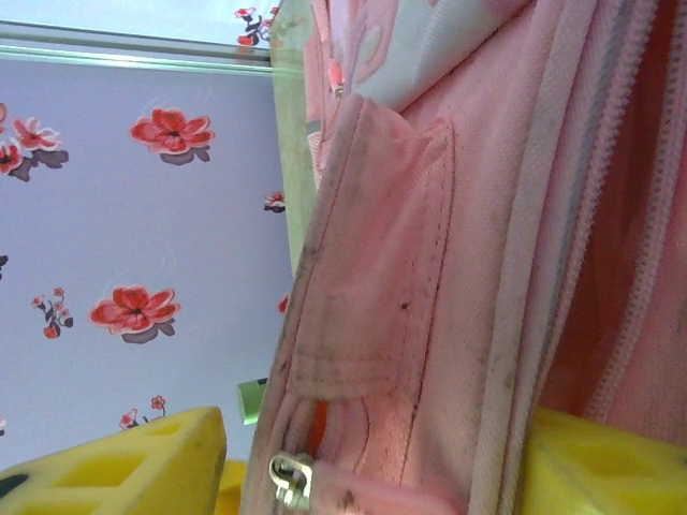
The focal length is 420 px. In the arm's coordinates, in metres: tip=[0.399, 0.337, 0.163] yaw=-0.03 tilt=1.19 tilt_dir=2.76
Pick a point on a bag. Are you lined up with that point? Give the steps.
Bag: pixel (492, 267)
Where the gripper would land, going straight down: (354, 421)
Gap right in the image ≈ 0.019 m
Gap up in the image ≈ 0.035 m
Image right, in the arm's axes = (cos(yaw), sin(yaw)) = (cos(-0.03), sin(-0.03)) = (1.000, -0.030)
Image up, in the arm's axes = (-sin(yaw), cos(yaw)) = (0.030, 1.000)
Move = gap right × image right + gap up × image up = 0.019 × (1.000, -0.030) + 0.035 × (0.030, 1.000) = (0.020, 0.034) m
New position = tip + move = (0.399, 0.337) + (0.020, 0.034) = (0.419, 0.371) m
Distance to move = √(0.020² + 0.034²) = 0.039 m
Lined up (within 0.02 m)? 0.039 ≥ 0.02, so no
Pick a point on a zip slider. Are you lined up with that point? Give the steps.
Zip slider: pixel (290, 471)
Where the gripper would land, going straight down: (354, 421)
Gap right in the image ≈ -0.004 m
Gap up in the image ≈ -0.010 m
Image right, in the arm's axes = (cos(yaw), sin(yaw)) = (cos(-0.03), sin(-0.03)) = (1.000, -0.030)
Image up, in the arm's axes = (-sin(yaw), cos(yaw)) = (0.030, 1.000)
Move = gap right × image right + gap up × image up = -0.004 × (1.000, -0.030) + (-0.010) × (0.030, 1.000) = (-0.004, -0.010) m
New position = tip + move = (0.399, 0.337) + (-0.004, -0.010) = (0.395, 0.327) m
Distance to move = √((-0.004)² + (-0.010)²) = 0.011 m
Lined up (within 0.02 m)? 0.011 < 0.02, so yes
